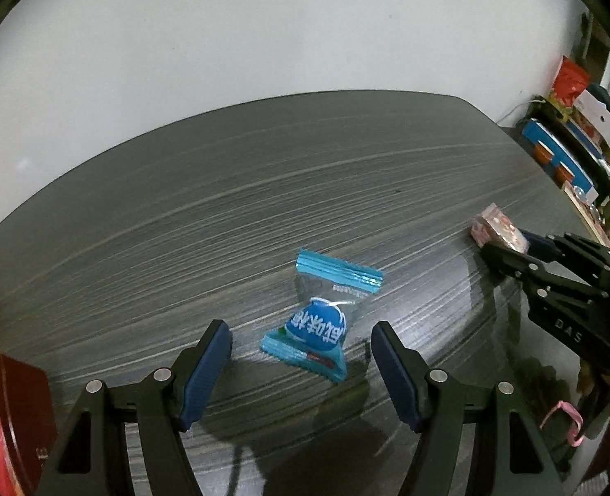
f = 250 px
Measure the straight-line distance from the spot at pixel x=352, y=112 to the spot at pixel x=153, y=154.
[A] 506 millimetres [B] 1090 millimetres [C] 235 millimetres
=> C
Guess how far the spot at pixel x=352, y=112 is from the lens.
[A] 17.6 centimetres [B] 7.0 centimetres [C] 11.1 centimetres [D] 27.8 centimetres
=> D
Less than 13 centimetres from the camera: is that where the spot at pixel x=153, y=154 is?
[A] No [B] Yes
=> A
